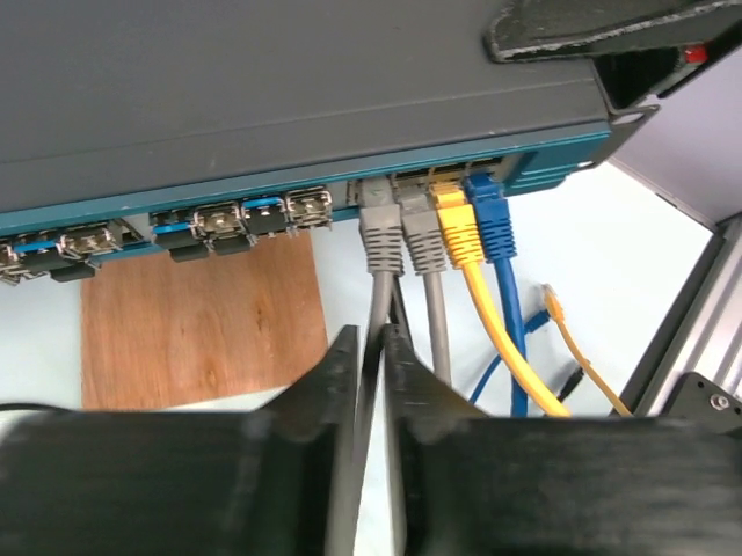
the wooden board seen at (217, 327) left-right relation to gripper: Left.
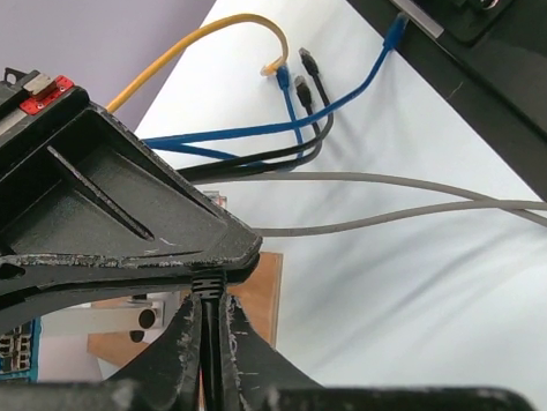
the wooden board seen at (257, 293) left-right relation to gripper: Right.
